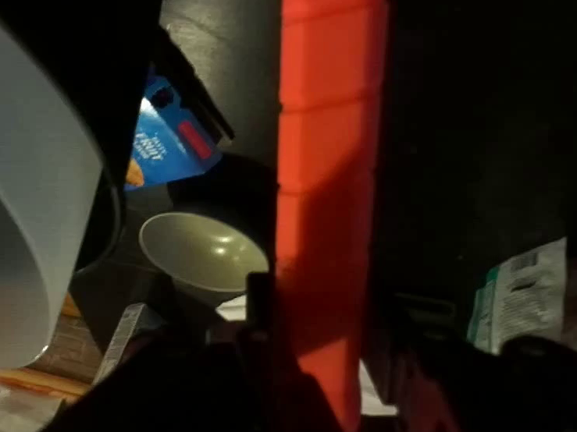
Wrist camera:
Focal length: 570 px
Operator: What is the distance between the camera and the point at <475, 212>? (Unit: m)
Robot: 0.633
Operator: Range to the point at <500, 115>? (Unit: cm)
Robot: 52.8
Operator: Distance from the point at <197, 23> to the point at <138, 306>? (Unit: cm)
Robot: 62.6
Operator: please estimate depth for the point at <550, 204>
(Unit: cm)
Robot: 60.1
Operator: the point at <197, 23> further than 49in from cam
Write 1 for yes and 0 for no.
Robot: 0
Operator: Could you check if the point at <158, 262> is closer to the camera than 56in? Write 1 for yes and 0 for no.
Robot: 1
